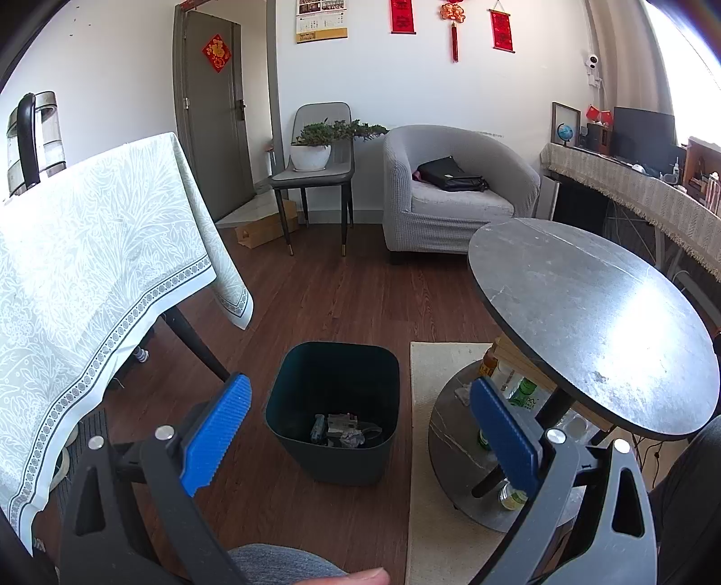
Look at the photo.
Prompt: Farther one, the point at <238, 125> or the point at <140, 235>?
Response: The point at <238, 125>

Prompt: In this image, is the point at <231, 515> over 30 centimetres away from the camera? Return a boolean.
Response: True

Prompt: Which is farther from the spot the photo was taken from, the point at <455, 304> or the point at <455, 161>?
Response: The point at <455, 161>

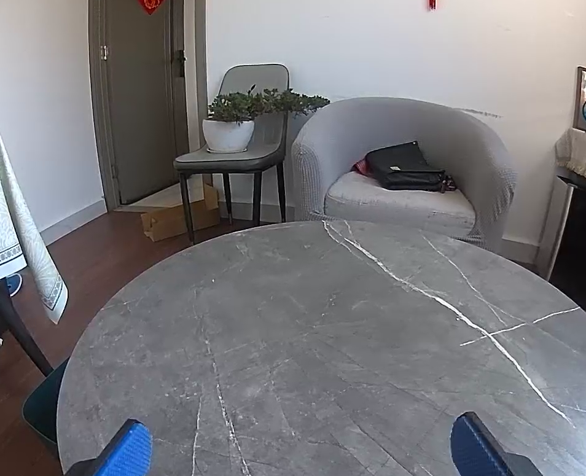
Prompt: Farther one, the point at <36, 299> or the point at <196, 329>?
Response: The point at <36, 299>

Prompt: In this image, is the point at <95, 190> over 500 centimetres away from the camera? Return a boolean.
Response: False

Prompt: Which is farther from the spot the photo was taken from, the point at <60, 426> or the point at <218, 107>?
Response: The point at <218, 107>

